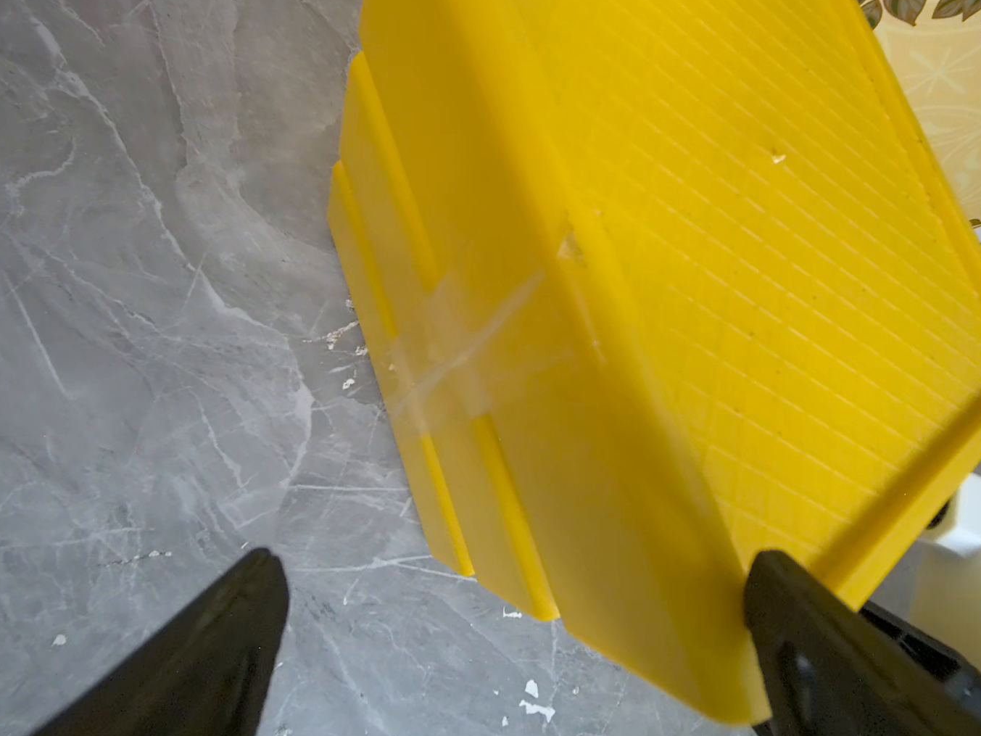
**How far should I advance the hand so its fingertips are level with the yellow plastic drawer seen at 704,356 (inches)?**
1.4

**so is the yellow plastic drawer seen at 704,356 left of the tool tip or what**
Nope

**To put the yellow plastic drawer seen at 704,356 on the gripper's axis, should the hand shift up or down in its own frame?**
up

